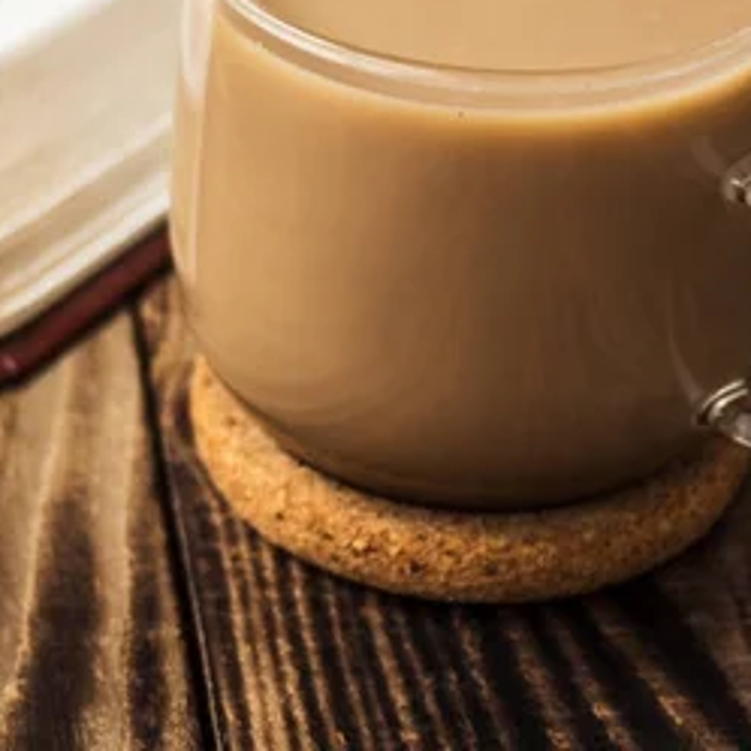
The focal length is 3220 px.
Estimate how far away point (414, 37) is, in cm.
46.4
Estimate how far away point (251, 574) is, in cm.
49.0
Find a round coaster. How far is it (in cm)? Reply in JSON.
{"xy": [456, 535], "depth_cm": 48.0}
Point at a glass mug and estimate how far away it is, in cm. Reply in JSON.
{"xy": [517, 230], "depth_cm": 44.8}
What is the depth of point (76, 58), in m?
0.556
